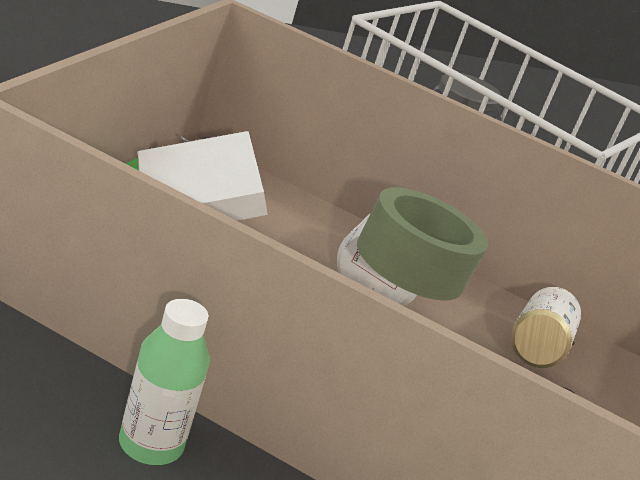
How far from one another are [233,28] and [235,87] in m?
0.066

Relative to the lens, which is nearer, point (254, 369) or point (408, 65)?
point (254, 369)

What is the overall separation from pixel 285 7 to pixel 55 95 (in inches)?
96.13

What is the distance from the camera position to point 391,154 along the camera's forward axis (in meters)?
1.090

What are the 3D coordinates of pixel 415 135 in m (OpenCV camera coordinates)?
(0.100, -0.109, 1.070)

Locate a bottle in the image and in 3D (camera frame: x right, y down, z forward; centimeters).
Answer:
(166, 385), at (-10.6, 10.0, 70.8)

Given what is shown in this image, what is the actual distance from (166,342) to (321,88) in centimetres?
46.7

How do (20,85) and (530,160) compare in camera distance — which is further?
(530,160)

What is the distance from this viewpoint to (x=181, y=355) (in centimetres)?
70.3

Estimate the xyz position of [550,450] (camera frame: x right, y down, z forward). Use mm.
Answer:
(154, 141, 686)

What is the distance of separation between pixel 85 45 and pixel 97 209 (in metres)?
0.603

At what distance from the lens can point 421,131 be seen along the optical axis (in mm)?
1065

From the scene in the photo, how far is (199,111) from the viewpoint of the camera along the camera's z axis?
3.785 ft

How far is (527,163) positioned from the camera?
103.1 centimetres

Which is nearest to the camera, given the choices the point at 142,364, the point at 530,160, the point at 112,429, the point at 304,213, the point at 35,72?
the point at 142,364

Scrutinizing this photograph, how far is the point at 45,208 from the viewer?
0.792 m

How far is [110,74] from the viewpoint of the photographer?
0.934 m

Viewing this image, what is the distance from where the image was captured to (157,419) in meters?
0.724
